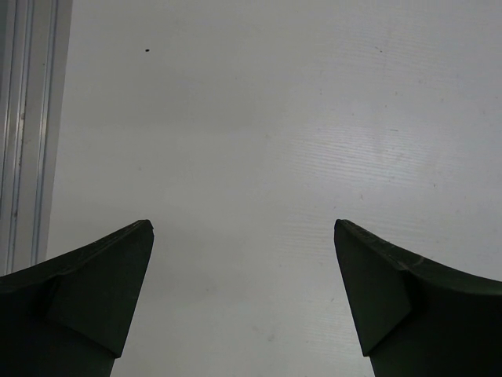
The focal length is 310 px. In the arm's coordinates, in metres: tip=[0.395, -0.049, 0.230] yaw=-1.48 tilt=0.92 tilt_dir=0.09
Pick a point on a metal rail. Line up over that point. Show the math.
Metal rail: at (23, 133)
Going straight down, the gripper lands at: (248, 212)
Gap right in the image ≈ -0.279 m
Gap up in the image ≈ 0.099 m
Image right, in the arm's axes = (cos(yaw), sin(yaw)) = (cos(-1.48), sin(-1.48)) = (0.091, -0.996)
Image up, in the arm's axes = (-sin(yaw), cos(yaw)) = (0.996, 0.091)
Move = gap right · image right + gap up · image up = -0.279 · (0.091, -0.996) + 0.099 · (0.996, 0.091) = (0.073, 0.287) m
Target = tip + move = (0.395, -0.049) + (0.073, 0.287) = (0.468, 0.238) m
Length of the move = √(0.073² + 0.287²) = 0.296 m
Lined up to begin with (within 0.02 m)? 0.296 ≥ 0.02, so no
